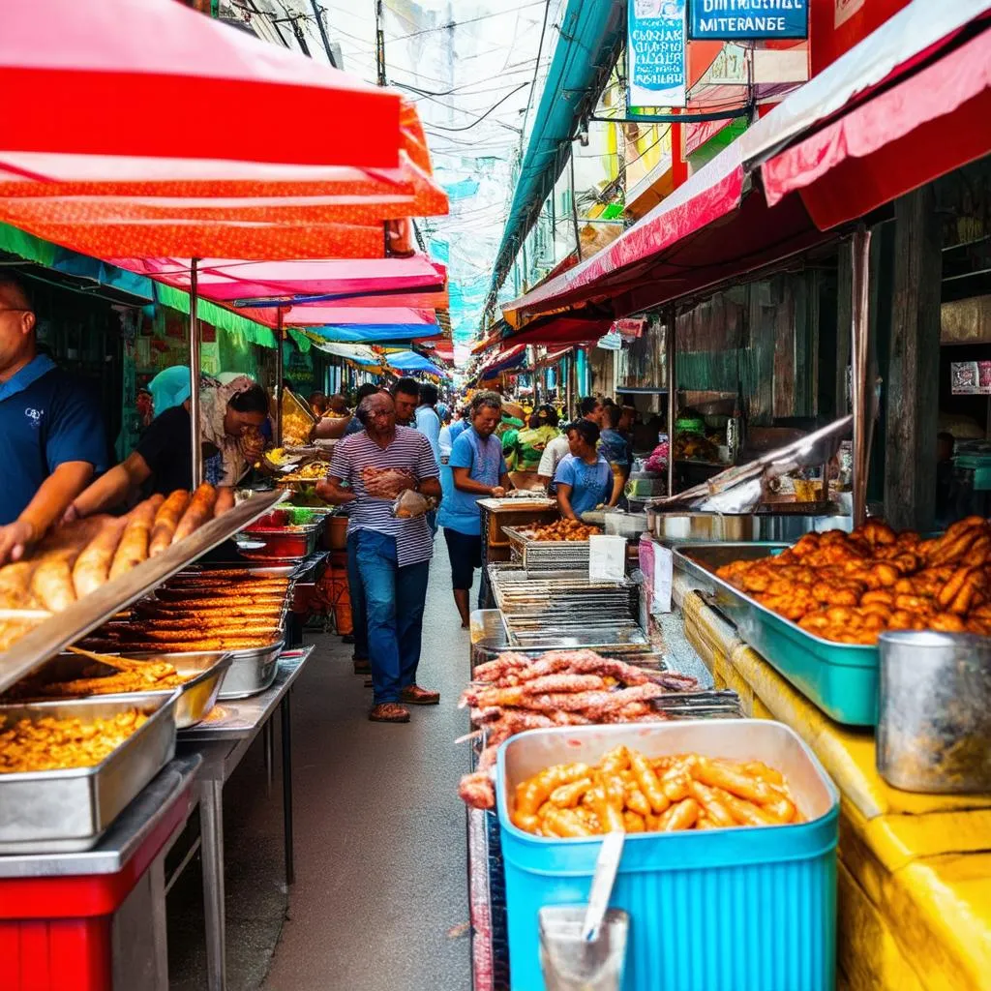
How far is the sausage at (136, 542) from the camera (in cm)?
352.5
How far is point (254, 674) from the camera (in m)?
3.691
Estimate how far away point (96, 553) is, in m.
3.334
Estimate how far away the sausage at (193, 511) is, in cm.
407.0
